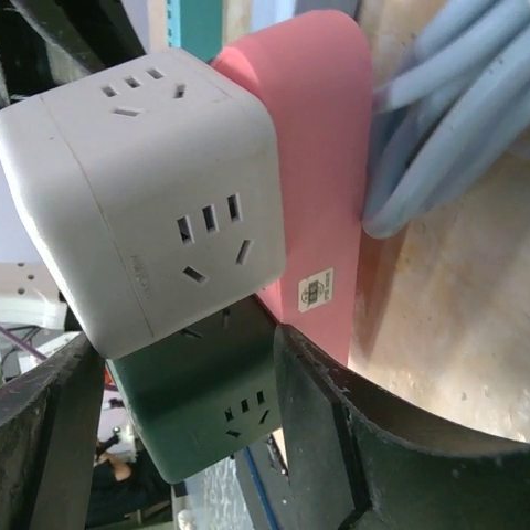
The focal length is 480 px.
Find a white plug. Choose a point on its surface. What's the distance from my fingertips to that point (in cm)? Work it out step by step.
Where the fingertips would meet: pixel (192, 334), depth ≈ 14.9 cm
White plug: pixel (138, 149), depth ≈ 9.6 cm
Forward = object depth − fingertip depth = 9.6 − 14.9 = -5.3 cm
Right of the fingertips ≈ -1.0 cm
Down from the fingertips ≈ -4.4 cm
Straight-line distance = √(forward² + right² + down²) = √((-5.3)² + (-1.0)² + (-4.4)²) = 7.0 cm
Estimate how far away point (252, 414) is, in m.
0.17
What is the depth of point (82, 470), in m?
0.11
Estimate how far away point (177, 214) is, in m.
0.10
